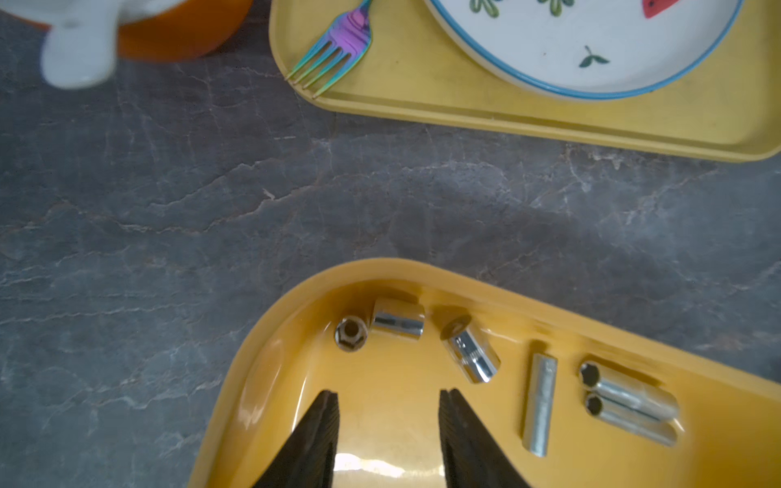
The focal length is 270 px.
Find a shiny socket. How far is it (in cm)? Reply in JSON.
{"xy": [465, 339], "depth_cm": 13.1}
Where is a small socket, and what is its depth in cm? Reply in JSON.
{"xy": [351, 334], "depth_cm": 12.6}
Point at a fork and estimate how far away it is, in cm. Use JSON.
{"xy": [345, 41], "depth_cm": 14.8}
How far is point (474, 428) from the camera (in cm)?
7.2
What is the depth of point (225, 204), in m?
0.15
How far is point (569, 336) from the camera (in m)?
0.15
